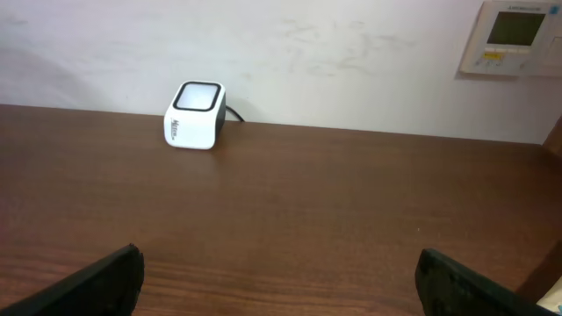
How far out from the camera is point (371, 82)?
58.8 cm

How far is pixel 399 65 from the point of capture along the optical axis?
57.0cm

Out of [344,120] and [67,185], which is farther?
[344,120]

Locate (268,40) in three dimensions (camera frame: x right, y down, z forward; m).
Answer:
(-0.020, -0.228, 0.556)

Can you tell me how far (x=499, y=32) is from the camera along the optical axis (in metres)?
0.53

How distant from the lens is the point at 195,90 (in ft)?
1.76

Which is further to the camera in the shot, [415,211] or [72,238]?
[415,211]

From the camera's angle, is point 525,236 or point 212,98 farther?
point 212,98

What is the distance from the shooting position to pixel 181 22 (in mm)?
546

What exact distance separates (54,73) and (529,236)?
884mm

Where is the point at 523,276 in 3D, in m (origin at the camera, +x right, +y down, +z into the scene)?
(0.268, 0.131, 0.308)

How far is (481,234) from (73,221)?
50.8 centimetres

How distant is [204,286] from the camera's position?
27.3 cm

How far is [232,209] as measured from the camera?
373 mm

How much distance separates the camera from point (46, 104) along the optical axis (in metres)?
0.64

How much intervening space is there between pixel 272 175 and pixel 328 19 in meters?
0.32

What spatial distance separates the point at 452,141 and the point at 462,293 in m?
0.64
